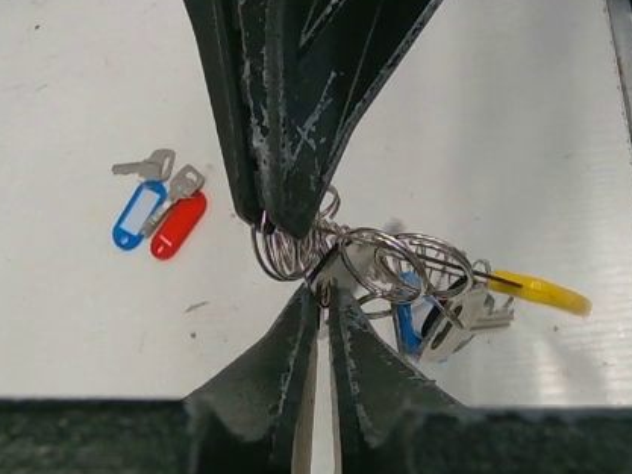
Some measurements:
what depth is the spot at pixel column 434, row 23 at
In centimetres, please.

34.0 cm.

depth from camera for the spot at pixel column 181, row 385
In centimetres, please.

32.8 cm.

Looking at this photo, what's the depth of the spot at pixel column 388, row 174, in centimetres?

31.8 cm.

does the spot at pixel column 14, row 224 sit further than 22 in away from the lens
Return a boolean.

False

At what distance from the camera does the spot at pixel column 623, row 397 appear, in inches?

9.3 in.

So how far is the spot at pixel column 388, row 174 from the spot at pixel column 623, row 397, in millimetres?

153 mm.

